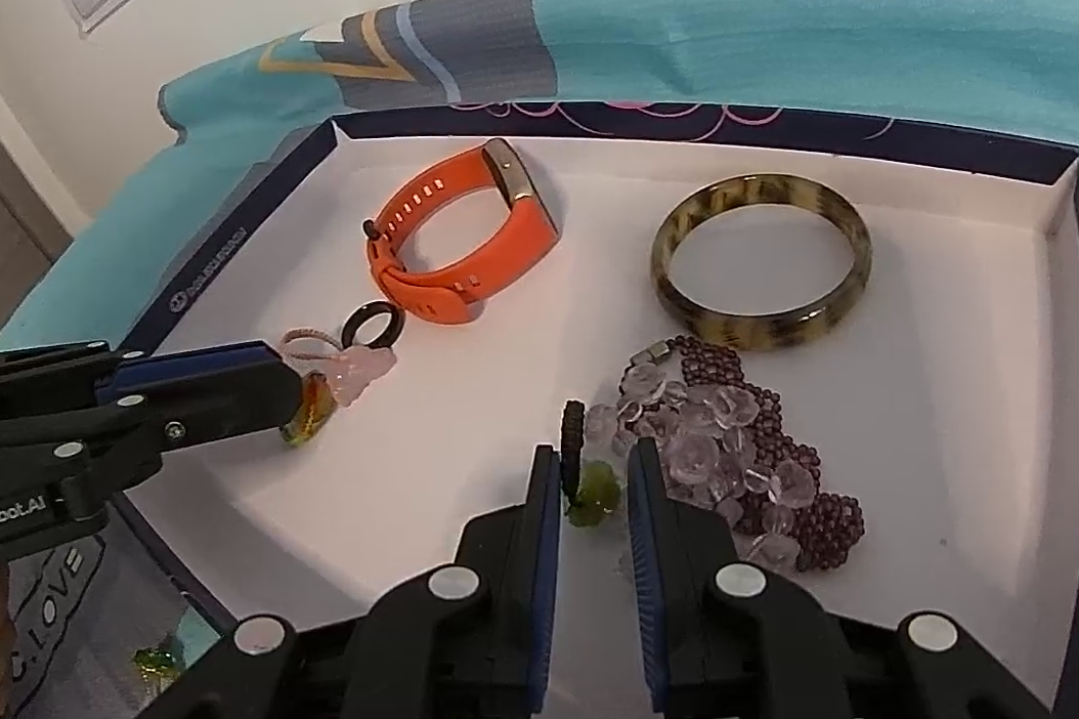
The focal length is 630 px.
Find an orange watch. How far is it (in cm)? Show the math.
Location: (443, 296)
Endpoints: (385, 297), (528, 175)
Size in the image = sqrt((528 - 385)^2 + (297 - 175)^2) = 188 px
True size ≈ 5.8 cm
Depth = focal length * true size / size in the image = 630 * 5.8 / 188 = 19.4 cm
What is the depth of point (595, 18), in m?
0.261
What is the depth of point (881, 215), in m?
0.168
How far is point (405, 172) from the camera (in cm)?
26.0
